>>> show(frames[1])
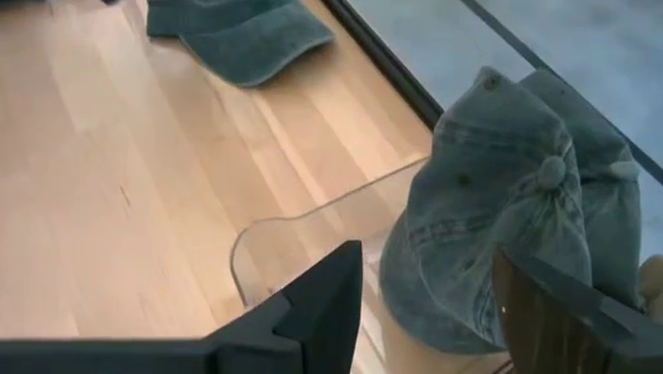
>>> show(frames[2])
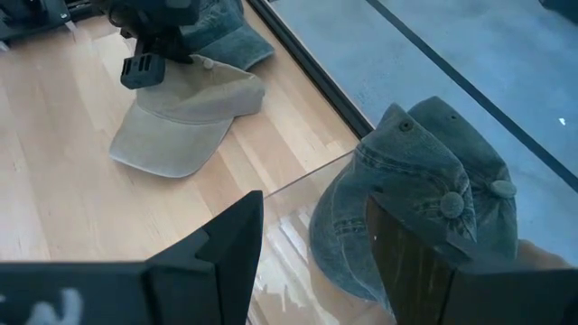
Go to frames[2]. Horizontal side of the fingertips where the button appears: right
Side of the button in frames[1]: right.
